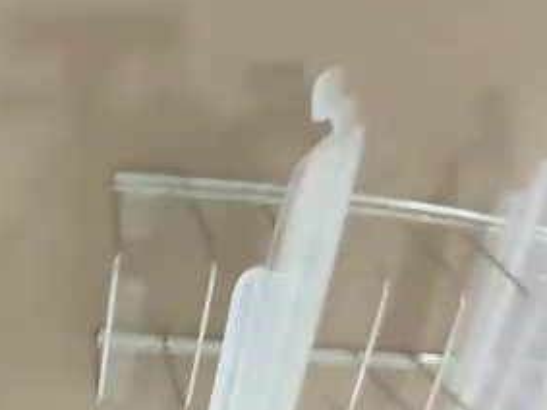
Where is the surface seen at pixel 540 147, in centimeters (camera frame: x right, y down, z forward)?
(15.9, -3.7, 40.1)

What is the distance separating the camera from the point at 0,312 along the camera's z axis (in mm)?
356

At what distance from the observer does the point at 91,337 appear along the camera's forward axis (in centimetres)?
37.1

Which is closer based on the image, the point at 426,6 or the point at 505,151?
the point at 426,6

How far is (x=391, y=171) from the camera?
38.4 cm

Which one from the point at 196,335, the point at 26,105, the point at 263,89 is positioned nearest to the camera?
the point at 26,105

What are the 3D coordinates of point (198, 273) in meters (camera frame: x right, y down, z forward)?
(-0.040, 0.037, 0.375)

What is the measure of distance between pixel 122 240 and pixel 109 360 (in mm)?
71

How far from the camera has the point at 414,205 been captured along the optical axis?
392 mm

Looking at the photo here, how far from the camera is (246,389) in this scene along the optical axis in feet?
0.709

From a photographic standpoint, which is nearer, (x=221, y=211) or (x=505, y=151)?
(x=221, y=211)

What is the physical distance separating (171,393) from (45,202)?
133 millimetres

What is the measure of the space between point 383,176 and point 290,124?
60 mm

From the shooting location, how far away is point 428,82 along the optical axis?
375 mm

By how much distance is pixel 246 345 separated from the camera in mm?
211

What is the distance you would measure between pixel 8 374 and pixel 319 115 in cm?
24.1

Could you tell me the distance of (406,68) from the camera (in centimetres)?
37.0

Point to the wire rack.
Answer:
(147, 347)
